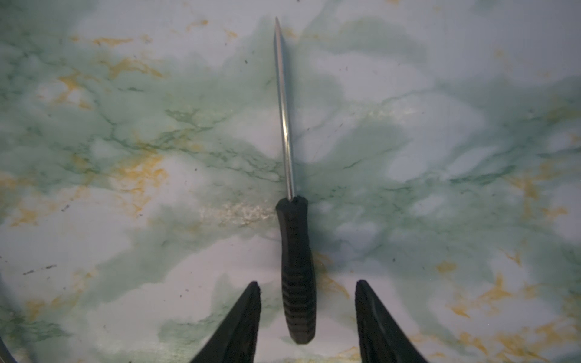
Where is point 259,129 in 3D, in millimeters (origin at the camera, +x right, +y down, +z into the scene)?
(-18, -20, 95)

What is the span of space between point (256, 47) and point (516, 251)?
0.511ft

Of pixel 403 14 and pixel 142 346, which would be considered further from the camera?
pixel 142 346

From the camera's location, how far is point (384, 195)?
99 millimetres

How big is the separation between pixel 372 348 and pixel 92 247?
15.7 centimetres

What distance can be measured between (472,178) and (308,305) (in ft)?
0.311

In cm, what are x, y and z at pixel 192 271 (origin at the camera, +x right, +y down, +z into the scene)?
(-6.3, 5.2, 11.8)

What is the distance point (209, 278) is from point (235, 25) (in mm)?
123

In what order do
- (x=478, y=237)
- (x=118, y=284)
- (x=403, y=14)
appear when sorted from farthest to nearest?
(x=118, y=284), (x=478, y=237), (x=403, y=14)

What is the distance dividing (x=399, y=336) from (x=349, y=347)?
79 mm

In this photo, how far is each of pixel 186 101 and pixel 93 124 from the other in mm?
50

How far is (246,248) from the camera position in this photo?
112mm

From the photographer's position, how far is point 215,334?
6.6 centimetres

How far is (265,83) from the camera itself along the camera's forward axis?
0.090 meters

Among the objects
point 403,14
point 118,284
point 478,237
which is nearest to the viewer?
point 403,14

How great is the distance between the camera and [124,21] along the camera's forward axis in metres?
0.088

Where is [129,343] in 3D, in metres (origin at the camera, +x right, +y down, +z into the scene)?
(-0.116, 0.107, 0.138)

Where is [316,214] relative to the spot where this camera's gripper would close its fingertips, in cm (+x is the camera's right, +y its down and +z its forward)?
(1.0, -3.2, 1.0)

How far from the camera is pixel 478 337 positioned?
0.386 feet

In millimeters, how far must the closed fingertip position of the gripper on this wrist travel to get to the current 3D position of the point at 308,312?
13

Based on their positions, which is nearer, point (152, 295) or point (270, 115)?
point (270, 115)

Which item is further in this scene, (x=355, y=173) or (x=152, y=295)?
(x=152, y=295)

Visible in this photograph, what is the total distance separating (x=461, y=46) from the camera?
0.269 ft

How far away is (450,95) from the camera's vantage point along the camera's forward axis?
0.284ft

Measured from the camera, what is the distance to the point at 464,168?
0.308 feet

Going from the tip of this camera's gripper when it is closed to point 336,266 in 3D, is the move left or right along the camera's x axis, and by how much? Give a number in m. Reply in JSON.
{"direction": "right", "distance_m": 0.021}

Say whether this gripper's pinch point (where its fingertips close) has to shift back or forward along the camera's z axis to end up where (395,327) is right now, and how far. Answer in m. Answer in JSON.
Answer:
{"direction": "back", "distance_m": 0.025}
